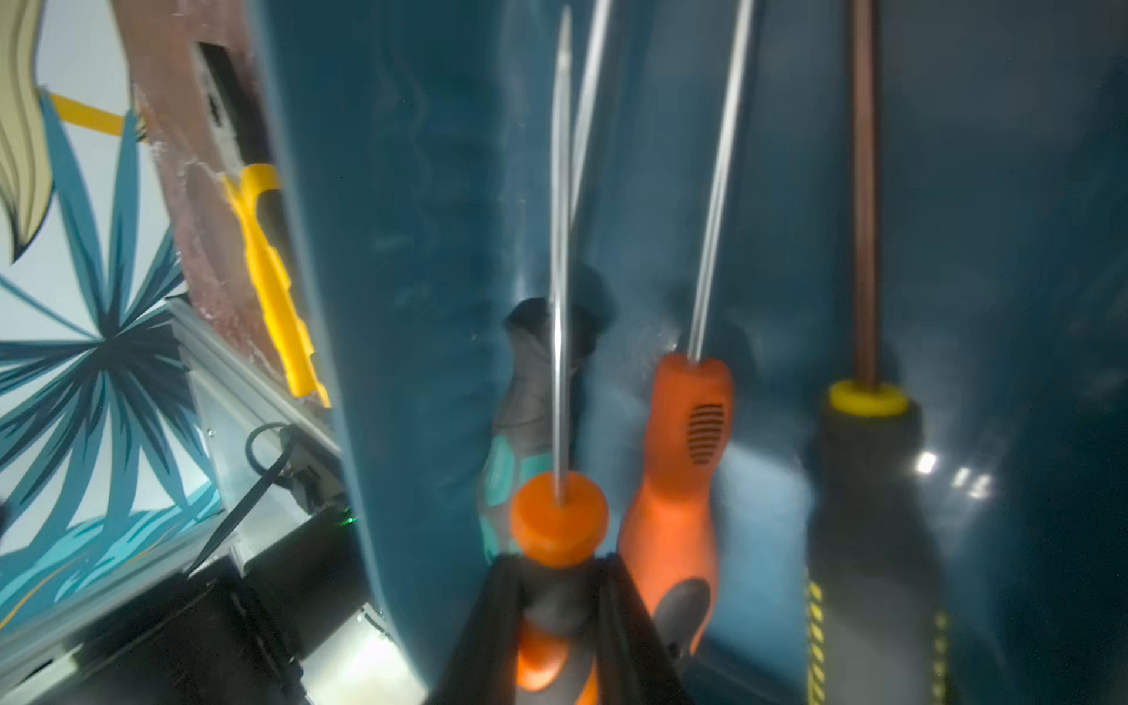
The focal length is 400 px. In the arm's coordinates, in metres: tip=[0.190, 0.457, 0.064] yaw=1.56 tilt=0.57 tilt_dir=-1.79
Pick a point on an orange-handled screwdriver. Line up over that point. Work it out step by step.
Orange-handled screwdriver: pixel (667, 539)
Where the gripper would land: (557, 574)
Gap right in the image ≈ 0.019 m
Gap up in the image ≈ -0.002 m
Image right, in the arm's axes = (cos(yaw), sin(yaw)) = (cos(1.56), sin(1.56)) = (0.011, 1.000)
Image up, in the arm's axes = (-sin(yaw), cos(yaw)) = (-1.000, 0.011)
Move = gap right × image right + gap up × image up = 0.019 × (0.011, 1.000) + (-0.002) × (-1.000, 0.011) = (0.002, 0.019) m
New position = tip + move = (0.190, 0.457) + (0.002, 0.019) = (0.192, 0.476) m
Length of the move = √(0.002² + 0.019²) = 0.019 m
Lined up to begin with (within 0.02 m)? 0.019 < 0.02, so yes
